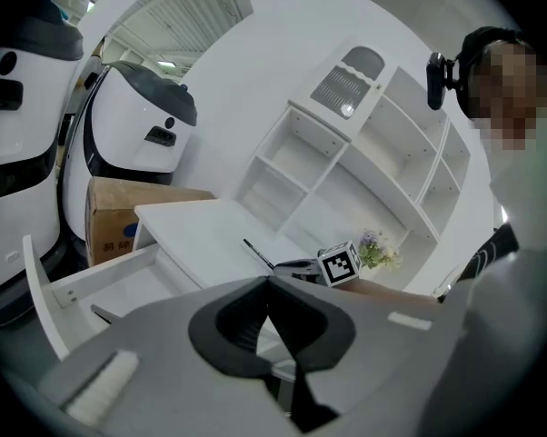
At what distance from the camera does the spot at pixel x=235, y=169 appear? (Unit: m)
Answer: 0.799m, roughly.
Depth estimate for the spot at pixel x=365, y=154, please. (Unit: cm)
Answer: Roughly 44.9cm from the viewpoint.
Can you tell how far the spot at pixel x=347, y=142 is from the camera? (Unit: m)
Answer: It's roughly 0.450m from the lens.
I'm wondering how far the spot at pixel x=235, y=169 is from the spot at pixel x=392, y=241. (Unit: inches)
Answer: Just about 42.8in.
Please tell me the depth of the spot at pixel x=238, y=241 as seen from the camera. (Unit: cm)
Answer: 39.6cm from the camera.
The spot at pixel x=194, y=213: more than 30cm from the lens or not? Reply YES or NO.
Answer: YES
